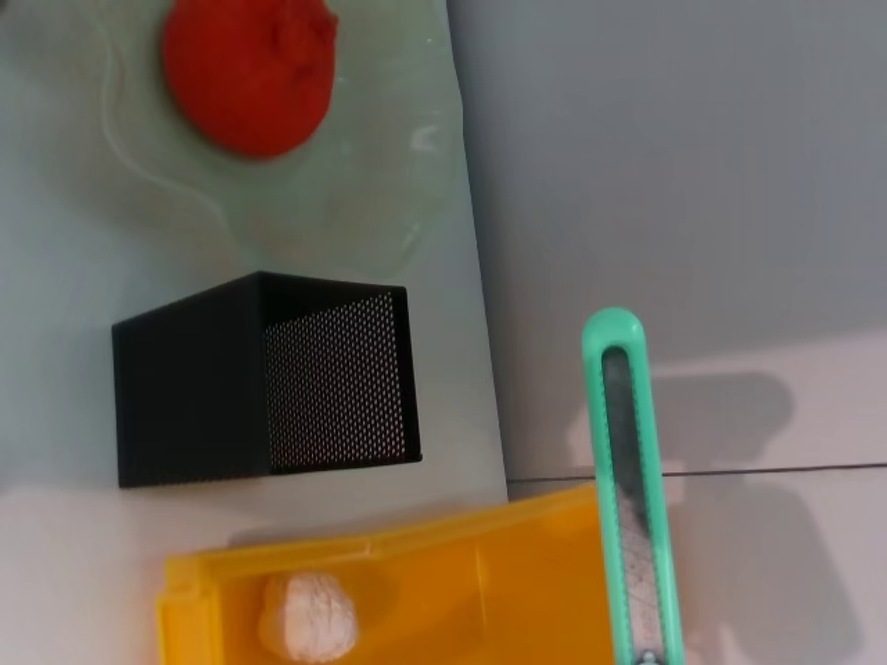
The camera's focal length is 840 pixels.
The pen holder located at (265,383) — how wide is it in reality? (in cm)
6.9 cm.
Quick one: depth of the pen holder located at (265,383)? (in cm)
28.6 cm.
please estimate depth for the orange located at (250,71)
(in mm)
373 mm.
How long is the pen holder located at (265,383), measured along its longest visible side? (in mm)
127 mm.
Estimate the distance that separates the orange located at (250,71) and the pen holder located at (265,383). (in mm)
161 mm.
